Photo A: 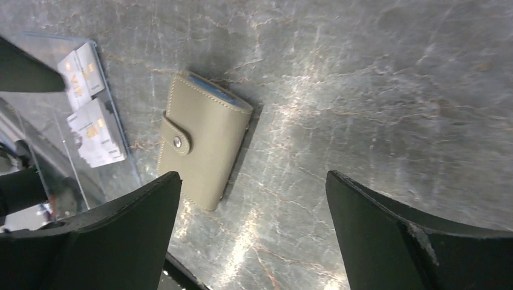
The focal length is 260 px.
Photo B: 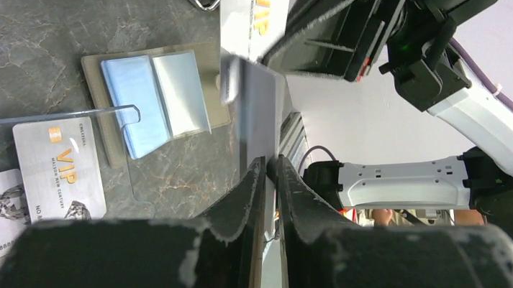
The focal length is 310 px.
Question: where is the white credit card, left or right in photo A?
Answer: Left

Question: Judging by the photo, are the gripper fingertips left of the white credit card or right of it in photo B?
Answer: Right

